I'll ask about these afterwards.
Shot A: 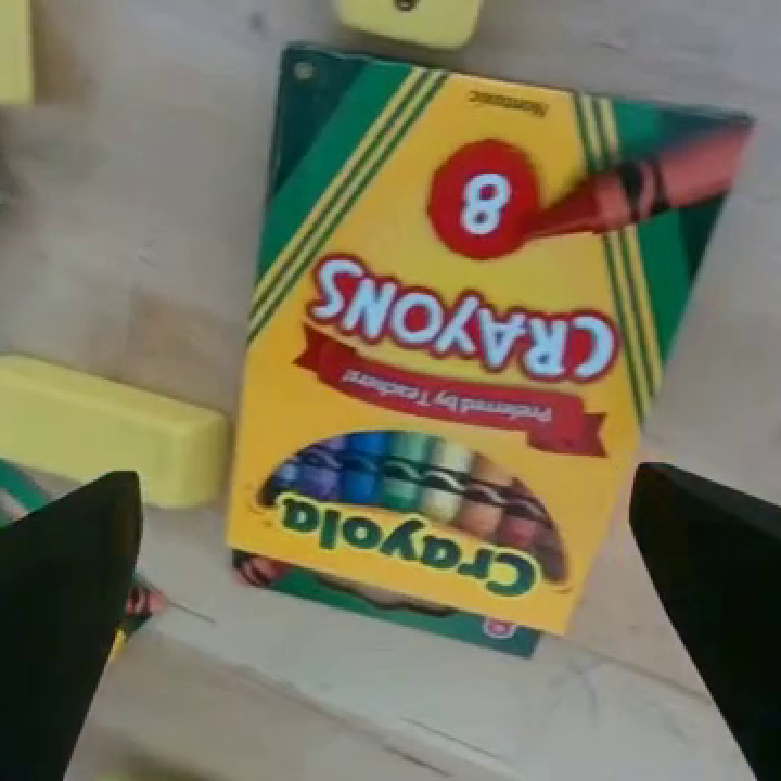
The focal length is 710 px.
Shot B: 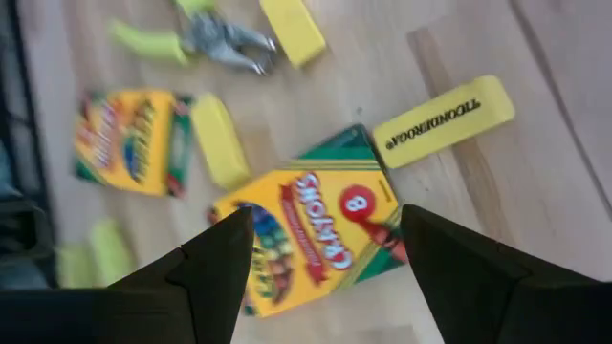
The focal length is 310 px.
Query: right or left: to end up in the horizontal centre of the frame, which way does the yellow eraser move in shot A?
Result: right
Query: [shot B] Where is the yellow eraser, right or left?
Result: right
